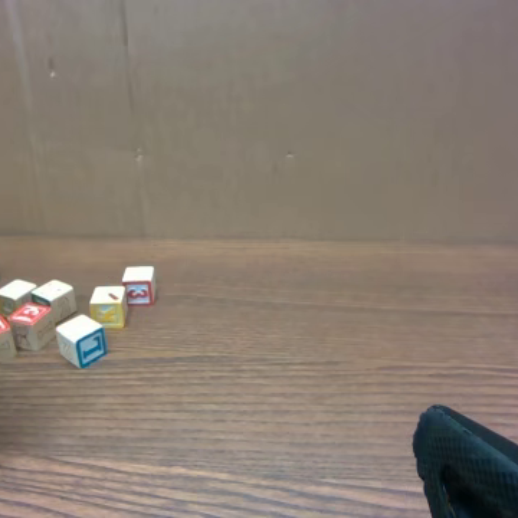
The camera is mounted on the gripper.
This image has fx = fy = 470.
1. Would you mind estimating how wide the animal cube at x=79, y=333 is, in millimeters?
41
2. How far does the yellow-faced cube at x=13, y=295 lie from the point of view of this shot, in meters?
0.459
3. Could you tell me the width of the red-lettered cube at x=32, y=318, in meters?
0.037
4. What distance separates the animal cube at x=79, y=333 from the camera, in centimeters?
39.6
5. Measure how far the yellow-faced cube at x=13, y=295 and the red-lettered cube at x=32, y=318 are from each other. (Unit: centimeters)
5.3
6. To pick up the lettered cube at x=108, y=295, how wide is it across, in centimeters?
3.6
